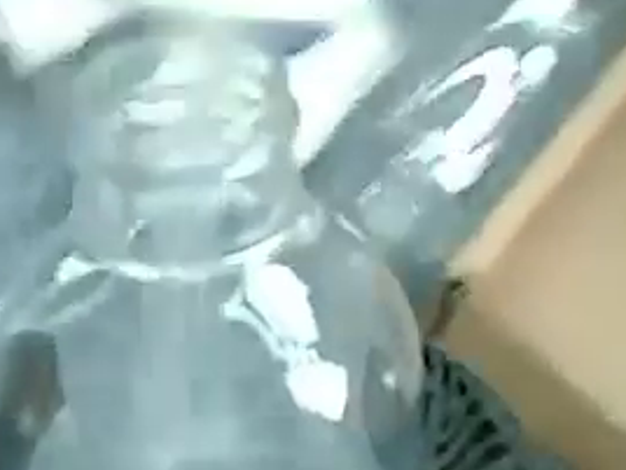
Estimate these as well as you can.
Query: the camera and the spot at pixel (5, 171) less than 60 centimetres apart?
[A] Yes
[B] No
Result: A
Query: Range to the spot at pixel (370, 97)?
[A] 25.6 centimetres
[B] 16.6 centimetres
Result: A
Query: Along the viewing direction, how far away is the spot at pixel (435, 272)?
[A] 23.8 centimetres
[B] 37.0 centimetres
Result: A
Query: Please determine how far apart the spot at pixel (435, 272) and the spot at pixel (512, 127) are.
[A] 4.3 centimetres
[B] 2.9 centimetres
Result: A
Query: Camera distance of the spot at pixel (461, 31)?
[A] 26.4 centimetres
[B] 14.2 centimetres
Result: A
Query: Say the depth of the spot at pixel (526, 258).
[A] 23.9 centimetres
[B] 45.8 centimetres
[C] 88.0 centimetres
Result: A
